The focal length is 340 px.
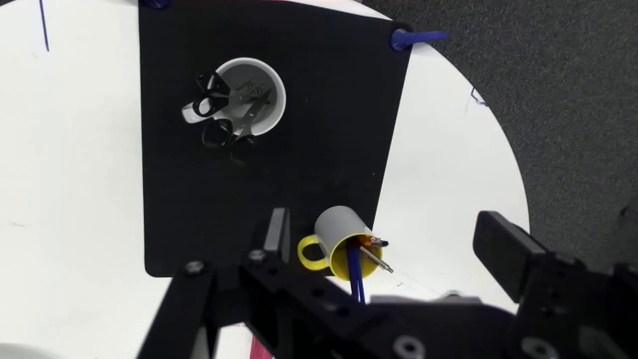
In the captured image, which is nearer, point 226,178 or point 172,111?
point 172,111

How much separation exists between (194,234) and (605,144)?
6.198 feet

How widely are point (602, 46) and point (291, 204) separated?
1.61 metres

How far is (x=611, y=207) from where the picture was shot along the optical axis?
1.74 meters

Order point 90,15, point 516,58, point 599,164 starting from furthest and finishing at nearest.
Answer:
point 599,164 → point 516,58 → point 90,15

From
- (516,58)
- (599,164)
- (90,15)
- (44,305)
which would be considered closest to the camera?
(90,15)

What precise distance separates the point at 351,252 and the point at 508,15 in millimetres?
1251

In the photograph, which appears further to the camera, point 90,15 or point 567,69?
point 567,69

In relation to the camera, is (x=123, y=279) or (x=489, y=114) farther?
(x=489, y=114)

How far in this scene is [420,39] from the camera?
486 millimetres

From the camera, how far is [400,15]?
120.7 centimetres

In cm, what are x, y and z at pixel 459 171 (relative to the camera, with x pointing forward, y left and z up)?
(59.9, -25.5, 1.3)

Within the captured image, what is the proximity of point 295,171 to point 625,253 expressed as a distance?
7.407ft

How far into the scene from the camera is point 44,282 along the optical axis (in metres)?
0.51

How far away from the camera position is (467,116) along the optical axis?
56.7cm

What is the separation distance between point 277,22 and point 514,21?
123.2 centimetres

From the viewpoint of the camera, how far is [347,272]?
0.52 metres

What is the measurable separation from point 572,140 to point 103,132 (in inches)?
71.42

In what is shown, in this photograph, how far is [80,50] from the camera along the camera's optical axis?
42.5cm

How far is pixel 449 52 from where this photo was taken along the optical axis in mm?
1288

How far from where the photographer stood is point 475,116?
571 millimetres

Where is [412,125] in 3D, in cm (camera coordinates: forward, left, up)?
(55.2, -15.9, 8.6)

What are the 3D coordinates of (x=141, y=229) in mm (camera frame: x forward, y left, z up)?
(516, 260, -76)
